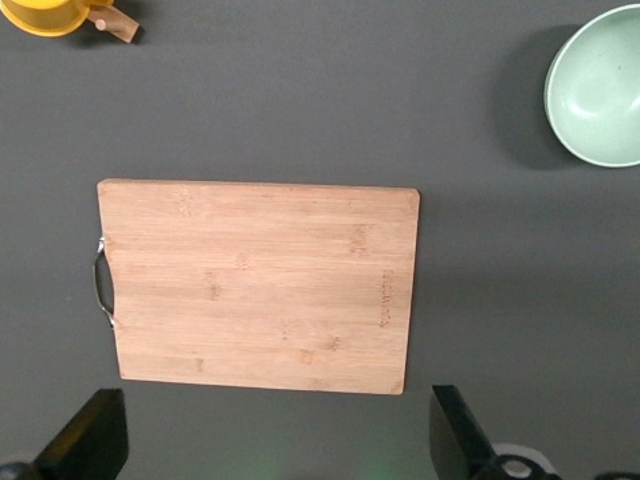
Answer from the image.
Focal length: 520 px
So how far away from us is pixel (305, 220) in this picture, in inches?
20.9 inches
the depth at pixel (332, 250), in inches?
21.2 inches
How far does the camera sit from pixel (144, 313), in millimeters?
579 millimeters
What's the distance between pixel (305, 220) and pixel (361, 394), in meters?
0.226 meters
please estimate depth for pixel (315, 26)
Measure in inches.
18.9 inches
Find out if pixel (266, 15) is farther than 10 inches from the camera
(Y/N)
Y
